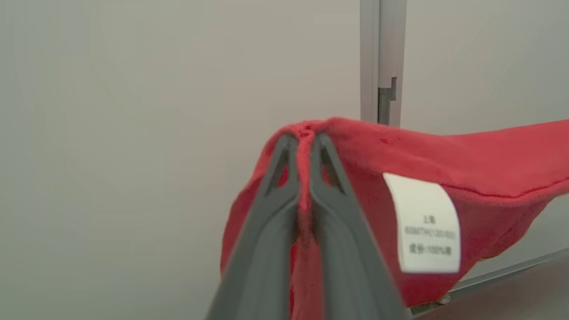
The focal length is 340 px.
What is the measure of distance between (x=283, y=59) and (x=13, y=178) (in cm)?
33.2

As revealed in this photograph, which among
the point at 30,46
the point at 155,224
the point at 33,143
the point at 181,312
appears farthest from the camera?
the point at 181,312

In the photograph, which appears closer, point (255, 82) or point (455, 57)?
point (255, 82)

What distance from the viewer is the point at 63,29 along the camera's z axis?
0.348 metres

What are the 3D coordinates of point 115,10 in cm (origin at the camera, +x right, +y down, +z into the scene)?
(-17.6, -15.6, 35.1)

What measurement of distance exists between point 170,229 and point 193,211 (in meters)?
0.039

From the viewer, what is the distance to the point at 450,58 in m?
0.466

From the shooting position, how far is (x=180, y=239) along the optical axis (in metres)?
0.480

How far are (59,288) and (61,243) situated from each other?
0.225 feet

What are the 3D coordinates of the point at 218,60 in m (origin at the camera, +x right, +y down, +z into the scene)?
(-0.077, -0.117, 0.395)

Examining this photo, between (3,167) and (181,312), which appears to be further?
(181,312)

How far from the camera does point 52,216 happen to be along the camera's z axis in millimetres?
426

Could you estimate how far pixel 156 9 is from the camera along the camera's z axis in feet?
1.177

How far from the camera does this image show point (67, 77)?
1.205 ft

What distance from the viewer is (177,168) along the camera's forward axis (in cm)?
43.8

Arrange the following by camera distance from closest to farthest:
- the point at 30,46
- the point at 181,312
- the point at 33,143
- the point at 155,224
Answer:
the point at 30,46
the point at 33,143
the point at 155,224
the point at 181,312

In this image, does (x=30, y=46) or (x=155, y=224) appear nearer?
(x=30, y=46)

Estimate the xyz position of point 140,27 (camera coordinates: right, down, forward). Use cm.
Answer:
(-15.5, -14.2, 36.3)

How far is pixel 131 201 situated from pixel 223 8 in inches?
10.20

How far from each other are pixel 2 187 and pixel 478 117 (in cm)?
64.6

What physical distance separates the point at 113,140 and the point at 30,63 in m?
0.113

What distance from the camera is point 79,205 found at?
0.429 meters

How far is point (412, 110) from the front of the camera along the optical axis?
1.607 feet
